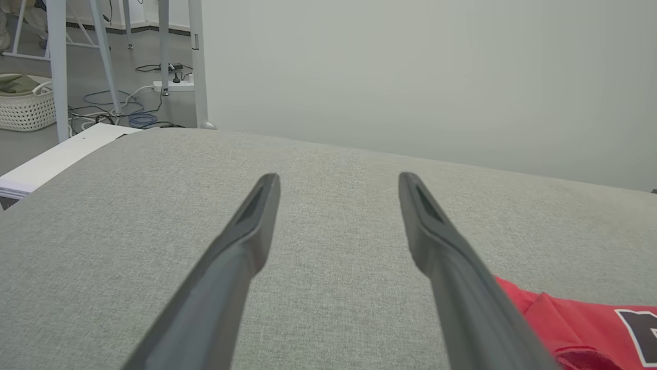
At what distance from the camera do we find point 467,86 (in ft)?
2.10

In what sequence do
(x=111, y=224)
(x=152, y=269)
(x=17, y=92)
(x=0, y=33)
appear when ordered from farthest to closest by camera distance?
(x=0, y=33) → (x=17, y=92) → (x=111, y=224) → (x=152, y=269)

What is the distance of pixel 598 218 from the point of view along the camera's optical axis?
411 mm

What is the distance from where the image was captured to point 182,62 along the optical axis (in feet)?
6.00

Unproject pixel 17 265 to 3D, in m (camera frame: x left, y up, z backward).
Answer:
(0.260, -0.068, -0.242)

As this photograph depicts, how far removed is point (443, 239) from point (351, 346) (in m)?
0.18

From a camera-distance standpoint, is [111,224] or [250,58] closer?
[111,224]

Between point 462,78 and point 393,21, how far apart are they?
19.4cm

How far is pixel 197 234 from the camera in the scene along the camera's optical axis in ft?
0.95

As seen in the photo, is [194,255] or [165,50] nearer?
[194,255]

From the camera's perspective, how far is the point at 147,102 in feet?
4.75

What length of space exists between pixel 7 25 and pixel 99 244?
8.664 feet

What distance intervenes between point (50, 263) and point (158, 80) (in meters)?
1.77

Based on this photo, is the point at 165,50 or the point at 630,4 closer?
the point at 630,4

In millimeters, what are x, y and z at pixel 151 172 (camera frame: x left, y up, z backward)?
(219, 15, -367)

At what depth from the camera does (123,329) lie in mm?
213

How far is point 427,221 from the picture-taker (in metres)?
0.08

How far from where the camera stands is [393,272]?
0.28m

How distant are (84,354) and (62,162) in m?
0.69

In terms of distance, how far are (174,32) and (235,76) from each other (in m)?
2.11

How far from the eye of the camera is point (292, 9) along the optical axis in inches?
23.52

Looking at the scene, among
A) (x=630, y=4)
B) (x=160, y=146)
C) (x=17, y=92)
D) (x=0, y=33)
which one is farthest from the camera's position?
(x=0, y=33)

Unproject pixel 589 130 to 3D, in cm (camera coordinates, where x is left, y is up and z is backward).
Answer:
(-59.3, 12.3, -66.0)
